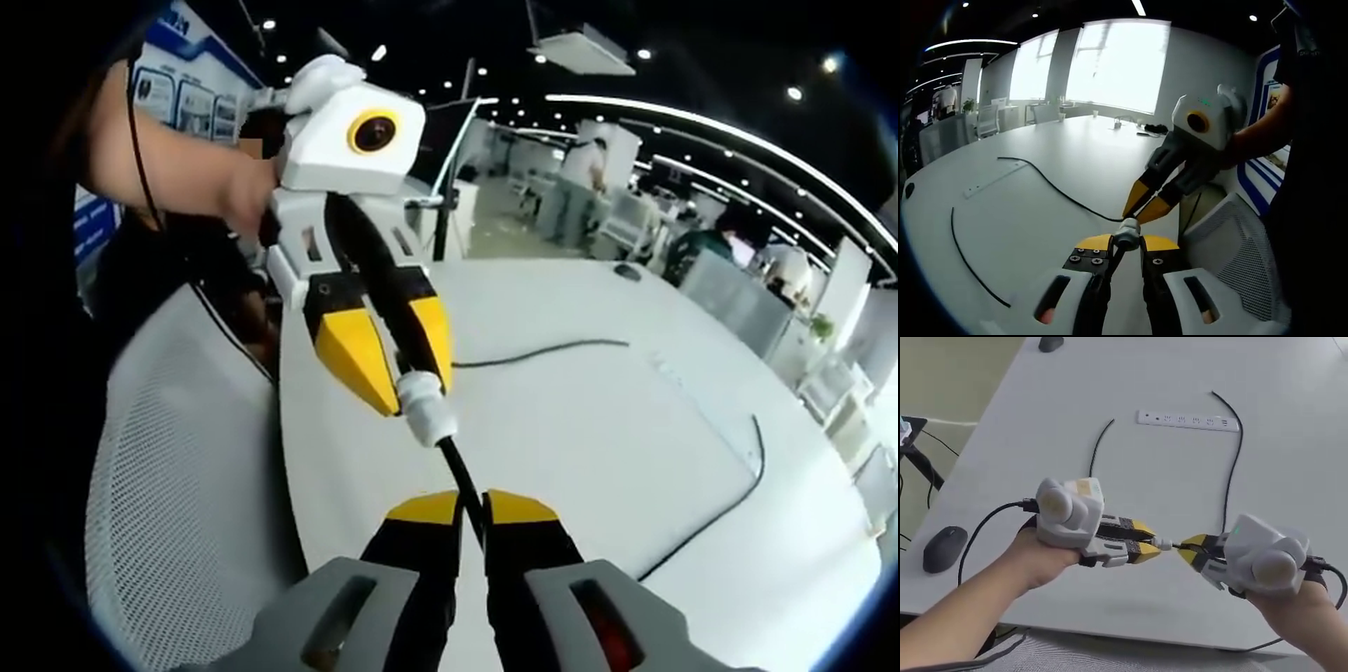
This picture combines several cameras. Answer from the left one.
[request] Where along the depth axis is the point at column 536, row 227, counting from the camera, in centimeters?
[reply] 376.5 centimeters.
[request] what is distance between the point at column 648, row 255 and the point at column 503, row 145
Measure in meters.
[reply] 3.495 meters.
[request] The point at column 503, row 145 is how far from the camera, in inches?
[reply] 175.3 inches.
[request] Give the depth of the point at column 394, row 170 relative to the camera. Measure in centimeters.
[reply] 13.9 centimeters.
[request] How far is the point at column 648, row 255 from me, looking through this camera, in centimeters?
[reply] 258.7 centimeters.
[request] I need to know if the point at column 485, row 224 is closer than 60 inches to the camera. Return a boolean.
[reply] False
